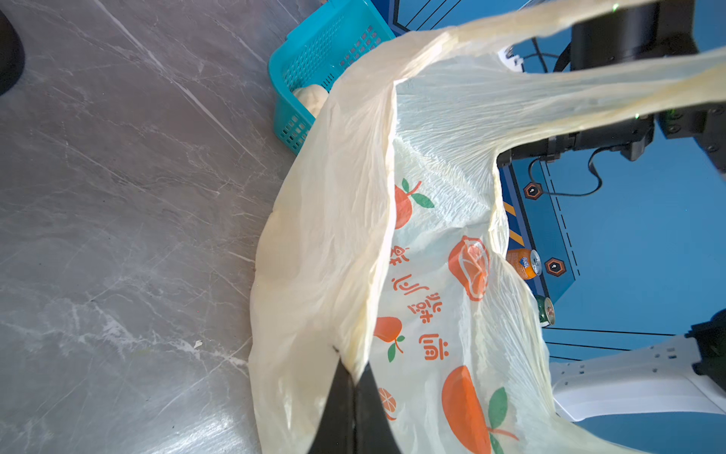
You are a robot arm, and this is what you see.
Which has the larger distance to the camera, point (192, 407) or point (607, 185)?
Point (607, 185)
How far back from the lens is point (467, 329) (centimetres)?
Approx. 23.3 centimeters
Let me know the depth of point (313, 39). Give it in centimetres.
Approx. 33.2 centimeters
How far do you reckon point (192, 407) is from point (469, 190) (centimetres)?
Approx. 32.5 centimeters
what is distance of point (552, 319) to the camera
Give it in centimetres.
Approx. 55.7 centimeters
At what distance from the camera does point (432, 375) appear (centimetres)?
Approx. 22.3 centimeters
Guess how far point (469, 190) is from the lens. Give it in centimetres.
Approx. 23.1 centimeters
